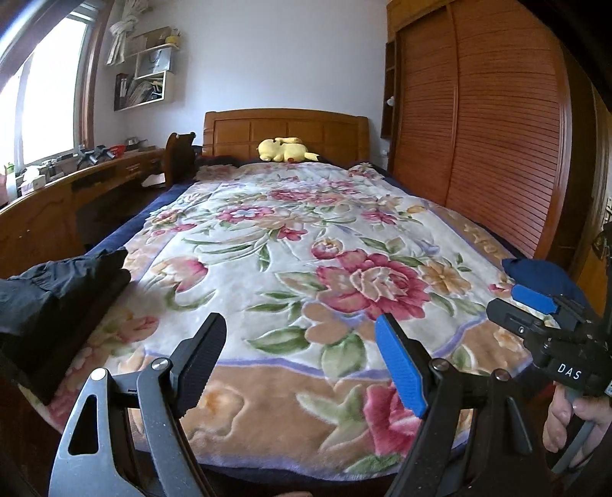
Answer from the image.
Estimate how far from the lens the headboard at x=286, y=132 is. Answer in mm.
1728 mm
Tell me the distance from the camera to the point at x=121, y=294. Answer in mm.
389 mm
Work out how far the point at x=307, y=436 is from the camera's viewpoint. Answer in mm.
197 mm
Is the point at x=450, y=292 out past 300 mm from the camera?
Yes
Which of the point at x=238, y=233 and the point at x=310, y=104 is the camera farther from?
The point at x=310, y=104
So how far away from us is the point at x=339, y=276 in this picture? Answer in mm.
507 mm
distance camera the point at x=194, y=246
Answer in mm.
589 mm
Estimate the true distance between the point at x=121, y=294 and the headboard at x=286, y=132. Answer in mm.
1750 mm
